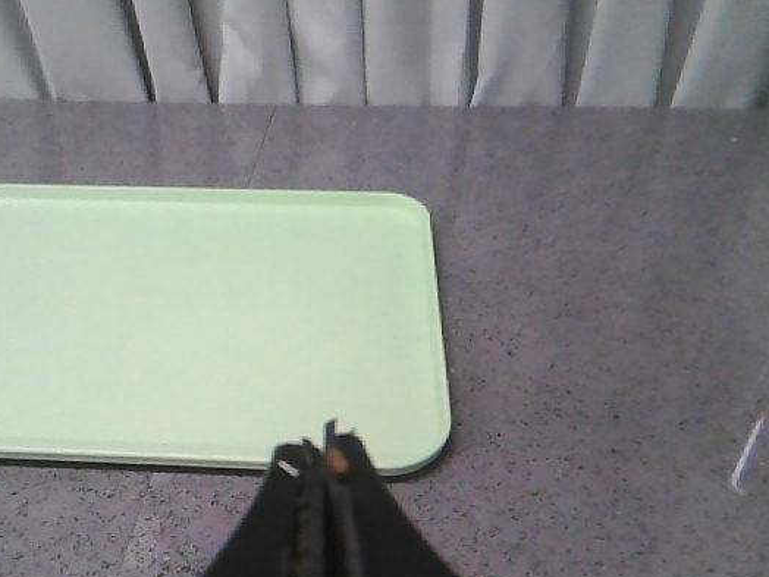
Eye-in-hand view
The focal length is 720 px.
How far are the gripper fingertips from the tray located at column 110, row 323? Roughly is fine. 35 cm.
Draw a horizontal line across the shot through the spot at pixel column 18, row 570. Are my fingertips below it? No.
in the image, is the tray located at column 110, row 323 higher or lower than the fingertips Higher.
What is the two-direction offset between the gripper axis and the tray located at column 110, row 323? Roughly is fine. Left 13 cm; down 10 cm.
